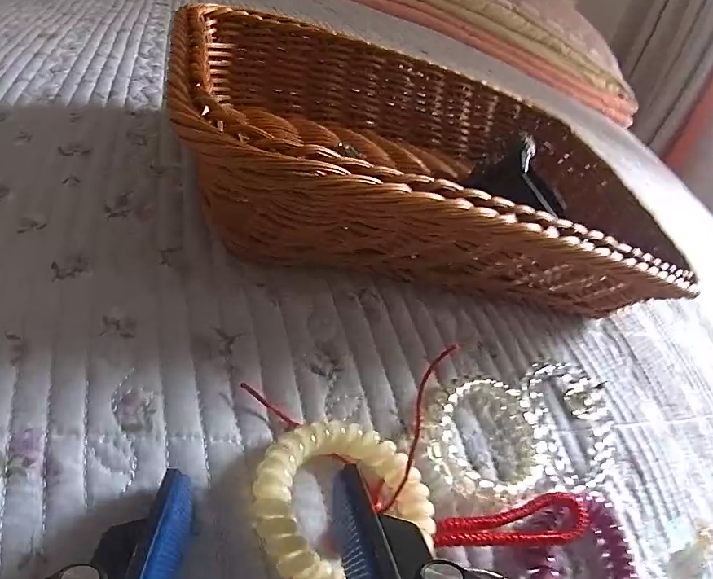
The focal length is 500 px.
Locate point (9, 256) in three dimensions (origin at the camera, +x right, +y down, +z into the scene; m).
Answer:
(-0.119, -0.015, 0.144)

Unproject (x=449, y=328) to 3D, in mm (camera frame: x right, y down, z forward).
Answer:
(39, 16, 207)

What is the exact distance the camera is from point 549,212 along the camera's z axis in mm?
233

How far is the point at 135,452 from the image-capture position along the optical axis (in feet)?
0.381

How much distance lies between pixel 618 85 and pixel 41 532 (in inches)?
66.50

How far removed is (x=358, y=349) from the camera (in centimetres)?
17.7

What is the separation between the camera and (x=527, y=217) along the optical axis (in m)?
0.173

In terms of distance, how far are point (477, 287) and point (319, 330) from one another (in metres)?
0.087

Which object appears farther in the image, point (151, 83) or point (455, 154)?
point (455, 154)

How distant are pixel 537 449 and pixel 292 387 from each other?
97 mm

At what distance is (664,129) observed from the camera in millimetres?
1720

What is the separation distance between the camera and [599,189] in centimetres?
31.1

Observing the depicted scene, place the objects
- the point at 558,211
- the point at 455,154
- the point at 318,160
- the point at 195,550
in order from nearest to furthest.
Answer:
1. the point at 195,550
2. the point at 318,160
3. the point at 558,211
4. the point at 455,154

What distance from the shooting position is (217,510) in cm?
11.4

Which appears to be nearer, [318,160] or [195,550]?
[195,550]

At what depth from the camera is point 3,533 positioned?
3.33 inches

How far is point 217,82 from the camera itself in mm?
258

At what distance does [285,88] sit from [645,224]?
0.233 meters

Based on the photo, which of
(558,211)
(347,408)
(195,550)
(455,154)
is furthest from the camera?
(455,154)

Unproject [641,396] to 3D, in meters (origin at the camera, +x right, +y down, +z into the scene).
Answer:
(0.160, 0.052, 0.241)

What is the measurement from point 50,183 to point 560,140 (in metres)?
0.332

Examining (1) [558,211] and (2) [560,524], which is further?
(1) [558,211]

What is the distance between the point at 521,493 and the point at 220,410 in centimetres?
10.6
